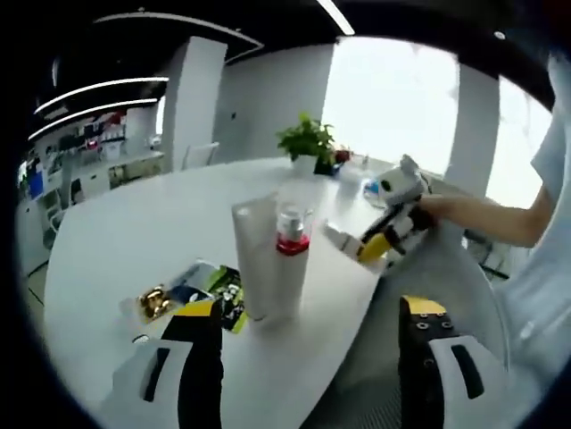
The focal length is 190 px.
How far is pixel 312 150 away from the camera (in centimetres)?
103.1

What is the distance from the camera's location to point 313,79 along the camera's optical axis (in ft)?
6.739

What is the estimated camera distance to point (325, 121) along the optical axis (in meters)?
2.235

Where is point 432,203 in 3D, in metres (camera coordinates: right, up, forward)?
(0.212, 0.027, 0.259)

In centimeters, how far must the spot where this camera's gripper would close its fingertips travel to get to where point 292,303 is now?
14.4

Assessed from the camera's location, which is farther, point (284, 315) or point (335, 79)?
point (335, 79)

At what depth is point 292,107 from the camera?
2321mm

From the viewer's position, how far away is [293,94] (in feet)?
7.339

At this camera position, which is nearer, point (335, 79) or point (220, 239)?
point (220, 239)

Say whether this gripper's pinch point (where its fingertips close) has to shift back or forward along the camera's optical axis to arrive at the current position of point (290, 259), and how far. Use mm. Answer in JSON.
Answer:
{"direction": "forward", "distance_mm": 88}

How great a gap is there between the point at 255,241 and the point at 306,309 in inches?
6.74

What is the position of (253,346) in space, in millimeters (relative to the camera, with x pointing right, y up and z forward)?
(-66, -167, 204)

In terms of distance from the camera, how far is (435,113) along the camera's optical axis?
156.0 centimetres

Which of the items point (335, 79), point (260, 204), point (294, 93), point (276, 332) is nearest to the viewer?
point (260, 204)

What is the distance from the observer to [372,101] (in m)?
1.884

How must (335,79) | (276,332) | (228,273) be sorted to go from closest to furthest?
1. (276,332)
2. (228,273)
3. (335,79)

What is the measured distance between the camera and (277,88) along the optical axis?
2.281 meters

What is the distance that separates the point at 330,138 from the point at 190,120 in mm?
2166

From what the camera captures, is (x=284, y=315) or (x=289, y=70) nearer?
(x=284, y=315)

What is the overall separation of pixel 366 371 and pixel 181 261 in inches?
14.83

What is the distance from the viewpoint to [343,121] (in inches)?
84.19

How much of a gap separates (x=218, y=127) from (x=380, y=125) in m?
2.700

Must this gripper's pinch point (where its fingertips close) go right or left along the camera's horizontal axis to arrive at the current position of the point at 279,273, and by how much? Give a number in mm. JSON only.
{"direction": "left", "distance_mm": 25}

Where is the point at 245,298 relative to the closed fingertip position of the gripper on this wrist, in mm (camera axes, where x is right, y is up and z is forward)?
(-64, -40, 74)

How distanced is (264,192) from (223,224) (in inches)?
12.02

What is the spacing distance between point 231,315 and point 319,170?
1088 mm

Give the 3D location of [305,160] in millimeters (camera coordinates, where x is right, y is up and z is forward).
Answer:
(12, 340, 1048)
